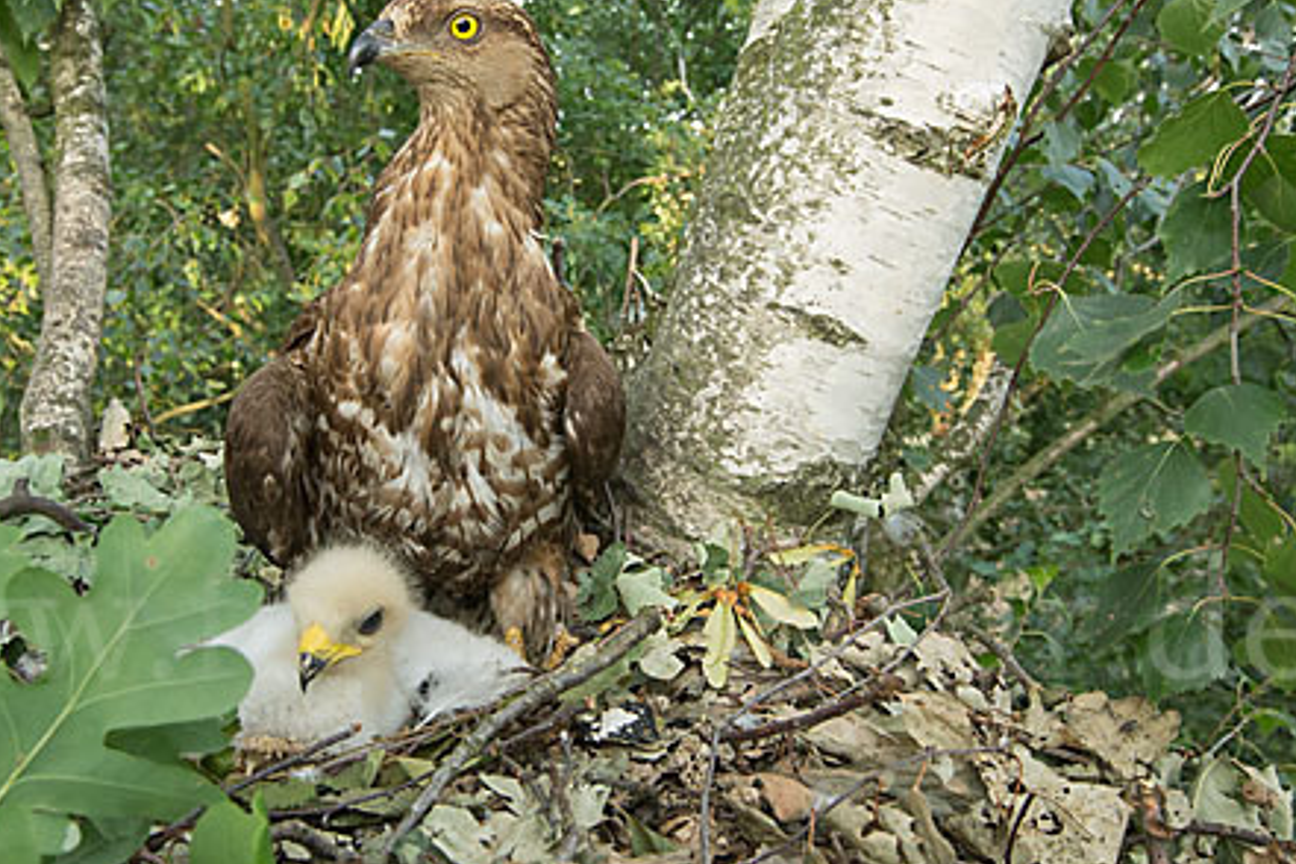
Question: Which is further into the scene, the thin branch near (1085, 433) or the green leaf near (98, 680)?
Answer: the thin branch

